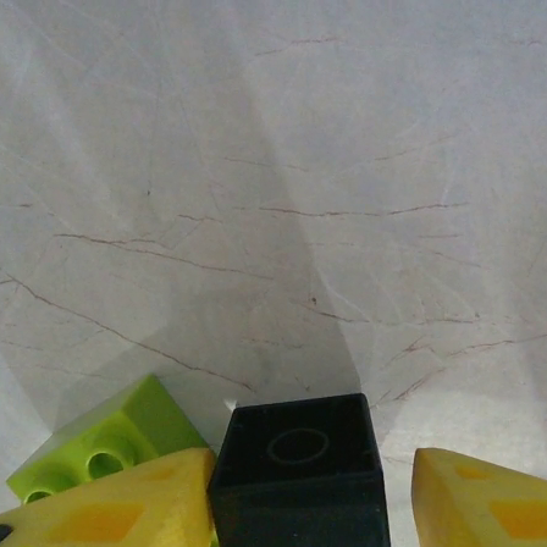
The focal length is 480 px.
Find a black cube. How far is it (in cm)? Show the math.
Pixel: (296, 490)
Edges: (211, 501), (383, 479)
Size in pixels = √((383 − 211)² + (501 − 479)²) = 173 px
Physical size ≈ 3.1 cm
Distance from the camera = focal length × physical size / size in pixels = 480 × 3.1 / 173 = 8.6 cm
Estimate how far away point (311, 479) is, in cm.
8.5
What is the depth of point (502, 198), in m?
0.102
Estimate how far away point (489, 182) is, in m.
0.102
